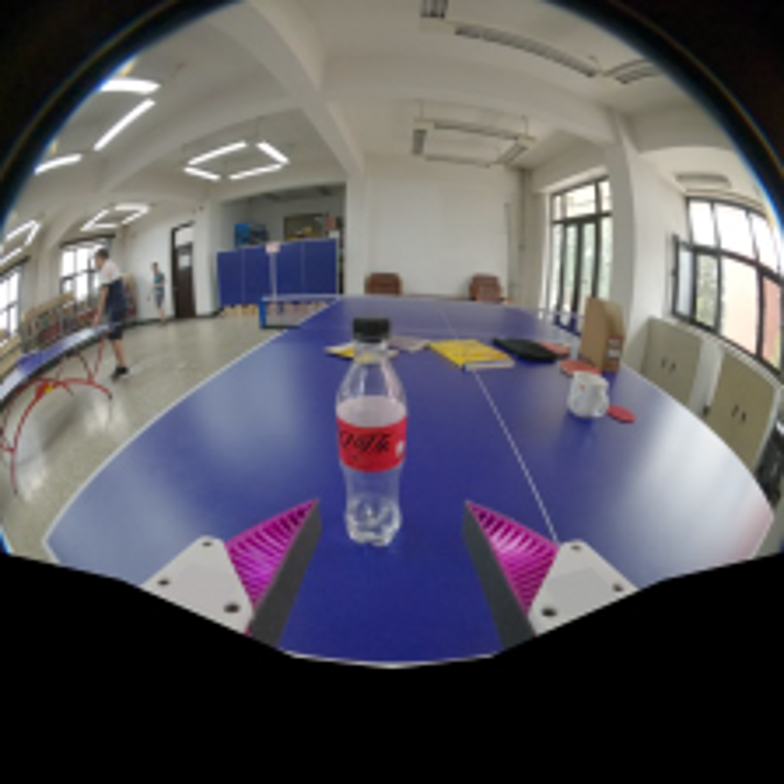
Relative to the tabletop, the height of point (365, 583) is 0 mm.
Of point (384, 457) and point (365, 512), point (384, 457) is higher.
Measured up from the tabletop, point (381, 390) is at 187 mm.
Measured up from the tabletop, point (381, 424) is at 161 mm.
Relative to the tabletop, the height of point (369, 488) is 91 mm.
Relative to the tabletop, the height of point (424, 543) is 0 mm.
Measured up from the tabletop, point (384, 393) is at 185 mm.
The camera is 285 mm above the tabletop.
